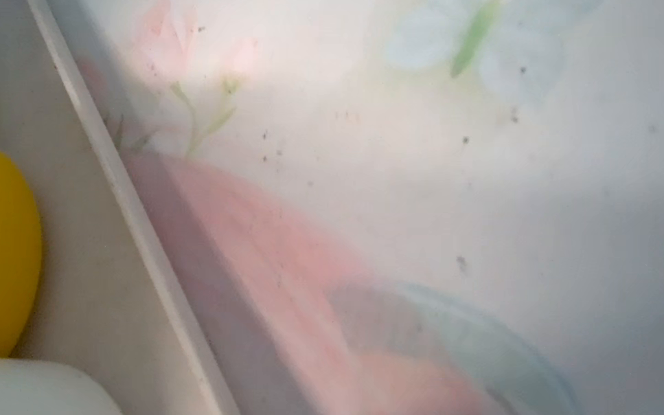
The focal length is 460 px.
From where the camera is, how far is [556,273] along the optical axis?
0.301ft

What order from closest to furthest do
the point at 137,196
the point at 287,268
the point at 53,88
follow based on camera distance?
1. the point at 287,268
2. the point at 137,196
3. the point at 53,88

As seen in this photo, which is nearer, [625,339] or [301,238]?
[625,339]

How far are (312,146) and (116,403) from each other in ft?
0.273

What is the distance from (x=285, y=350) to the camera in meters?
0.105

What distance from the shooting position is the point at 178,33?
5.78 inches

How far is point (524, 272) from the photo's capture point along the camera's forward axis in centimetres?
9.4

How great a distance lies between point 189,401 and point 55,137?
0.099 meters

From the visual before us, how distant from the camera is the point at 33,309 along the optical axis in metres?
0.135

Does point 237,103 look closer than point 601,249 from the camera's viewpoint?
No

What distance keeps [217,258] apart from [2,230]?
0.209 feet

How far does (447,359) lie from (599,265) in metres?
0.031

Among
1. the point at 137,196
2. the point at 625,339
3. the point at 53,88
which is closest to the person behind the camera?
the point at 625,339

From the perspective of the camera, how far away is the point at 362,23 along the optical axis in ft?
0.405

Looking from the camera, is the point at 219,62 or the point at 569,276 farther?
the point at 219,62

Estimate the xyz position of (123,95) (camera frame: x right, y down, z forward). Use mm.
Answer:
(-68, -33, 149)

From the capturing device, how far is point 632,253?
8.9 centimetres

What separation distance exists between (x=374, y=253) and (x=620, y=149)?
4.8 cm

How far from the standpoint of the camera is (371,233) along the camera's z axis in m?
0.107

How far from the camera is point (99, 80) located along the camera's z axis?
0.156 m

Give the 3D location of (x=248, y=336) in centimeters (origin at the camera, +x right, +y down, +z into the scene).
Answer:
(-2.1, 3.0, 10.9)

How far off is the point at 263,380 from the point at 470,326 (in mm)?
48

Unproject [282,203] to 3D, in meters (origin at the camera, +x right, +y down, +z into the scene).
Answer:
(-0.013, 0.000, 0.117)
